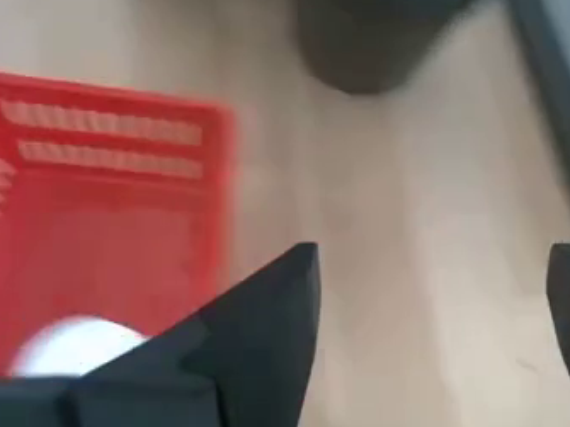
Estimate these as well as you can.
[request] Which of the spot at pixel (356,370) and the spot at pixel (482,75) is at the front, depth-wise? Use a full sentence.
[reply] Between the spot at pixel (356,370) and the spot at pixel (482,75), the one closer to the camera is the spot at pixel (356,370).
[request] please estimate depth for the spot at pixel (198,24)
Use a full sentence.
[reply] Along the camera's viewing axis, the spot at pixel (198,24) is 32.5 cm out.
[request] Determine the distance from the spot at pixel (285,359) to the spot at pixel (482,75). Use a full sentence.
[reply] The spot at pixel (285,359) and the spot at pixel (482,75) are 29.1 cm apart.
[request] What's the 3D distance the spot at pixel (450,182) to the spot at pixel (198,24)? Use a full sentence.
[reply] The spot at pixel (198,24) lies at a distance from the spot at pixel (450,182) of about 17.0 cm.
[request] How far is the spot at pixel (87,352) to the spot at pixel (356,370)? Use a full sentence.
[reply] Measured point to point, the spot at pixel (87,352) and the spot at pixel (356,370) are 12.1 cm apart.
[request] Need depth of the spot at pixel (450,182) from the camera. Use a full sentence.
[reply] The estimated depth of the spot at pixel (450,182) from the camera is 29.6 cm.
